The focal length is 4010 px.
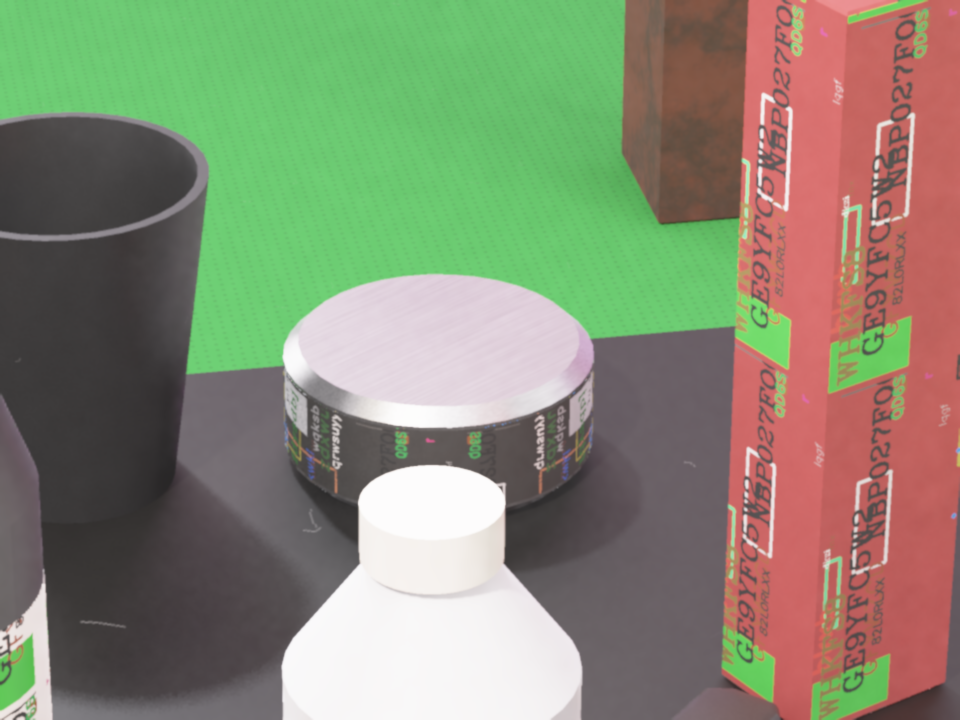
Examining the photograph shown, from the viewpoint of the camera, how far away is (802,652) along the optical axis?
3.214 ft

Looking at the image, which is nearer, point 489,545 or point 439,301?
point 489,545

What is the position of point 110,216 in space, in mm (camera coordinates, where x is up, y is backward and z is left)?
(39, -1099, 101)

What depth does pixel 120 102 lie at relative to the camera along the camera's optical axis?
11.763 ft

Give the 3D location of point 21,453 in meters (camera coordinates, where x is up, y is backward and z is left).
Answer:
(-0.019, -0.816, 0.093)

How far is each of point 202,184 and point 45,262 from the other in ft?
0.167

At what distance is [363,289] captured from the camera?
1123 millimetres

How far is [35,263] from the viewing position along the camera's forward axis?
1.029 metres

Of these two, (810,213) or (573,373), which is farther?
(573,373)

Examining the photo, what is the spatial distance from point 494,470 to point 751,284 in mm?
139

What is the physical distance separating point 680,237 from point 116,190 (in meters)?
2.274

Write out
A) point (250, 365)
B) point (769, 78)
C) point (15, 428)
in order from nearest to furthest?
point (15, 428), point (769, 78), point (250, 365)

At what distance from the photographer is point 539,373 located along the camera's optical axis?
3.544 feet

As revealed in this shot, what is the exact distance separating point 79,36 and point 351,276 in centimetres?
55.2

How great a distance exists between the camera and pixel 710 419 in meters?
1.130

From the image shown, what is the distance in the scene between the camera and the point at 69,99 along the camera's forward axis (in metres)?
3.590

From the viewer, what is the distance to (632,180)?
135.82 inches
